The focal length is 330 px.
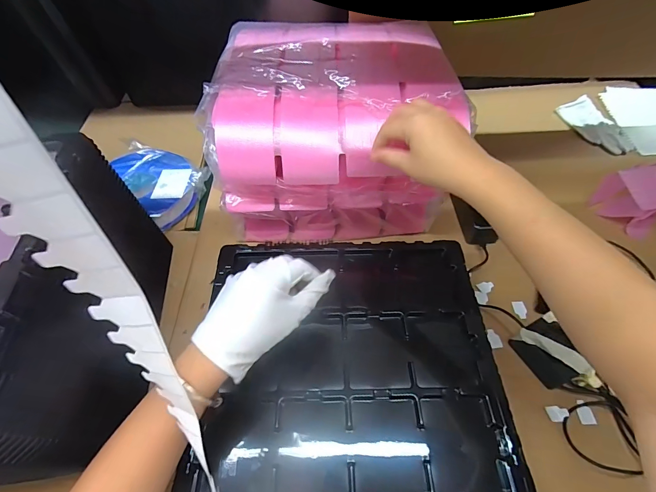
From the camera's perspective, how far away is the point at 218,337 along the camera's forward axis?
1.019 feet

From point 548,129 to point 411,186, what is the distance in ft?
1.61

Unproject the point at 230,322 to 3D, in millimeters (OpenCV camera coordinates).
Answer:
(-93, 73, 316)

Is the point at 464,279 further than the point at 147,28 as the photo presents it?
No

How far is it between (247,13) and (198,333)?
686 millimetres

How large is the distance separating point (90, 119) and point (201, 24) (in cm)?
35.1

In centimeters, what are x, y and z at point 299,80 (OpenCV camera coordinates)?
(-3.8, -21.7, 43.8)

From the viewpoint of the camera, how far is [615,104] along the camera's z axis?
76.3 cm

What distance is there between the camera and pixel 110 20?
0.71 m

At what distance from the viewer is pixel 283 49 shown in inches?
19.02

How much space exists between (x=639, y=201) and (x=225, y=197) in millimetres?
656

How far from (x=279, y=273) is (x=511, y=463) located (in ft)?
1.04

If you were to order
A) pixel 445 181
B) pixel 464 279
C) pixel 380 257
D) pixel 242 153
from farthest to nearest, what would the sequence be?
pixel 380 257 > pixel 464 279 > pixel 242 153 > pixel 445 181

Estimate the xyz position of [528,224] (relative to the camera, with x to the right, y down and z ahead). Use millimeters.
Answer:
(166, -18, 275)

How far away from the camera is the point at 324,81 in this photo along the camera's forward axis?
1.435 ft

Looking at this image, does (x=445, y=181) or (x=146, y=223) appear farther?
(x=146, y=223)

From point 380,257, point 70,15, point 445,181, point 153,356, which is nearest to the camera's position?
point 153,356

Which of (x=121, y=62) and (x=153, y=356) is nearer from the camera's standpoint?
(x=153, y=356)

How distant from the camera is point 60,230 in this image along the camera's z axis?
5.16 inches

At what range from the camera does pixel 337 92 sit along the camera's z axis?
430 mm

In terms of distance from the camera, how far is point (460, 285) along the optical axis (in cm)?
48.9

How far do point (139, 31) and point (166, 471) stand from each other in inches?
33.04

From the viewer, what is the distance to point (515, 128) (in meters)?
0.77
